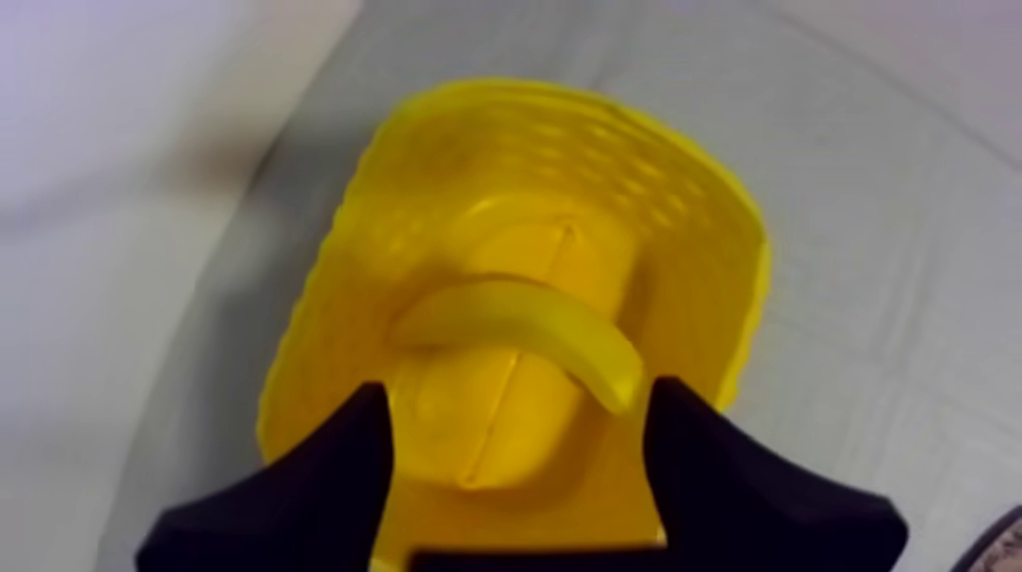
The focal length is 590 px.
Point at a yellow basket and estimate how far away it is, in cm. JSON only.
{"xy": [735, 244], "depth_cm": 26.1}
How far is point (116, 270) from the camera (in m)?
0.303
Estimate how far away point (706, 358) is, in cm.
26.0
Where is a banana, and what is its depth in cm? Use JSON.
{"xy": [525, 327], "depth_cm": 31.1}
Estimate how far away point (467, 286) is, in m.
0.322
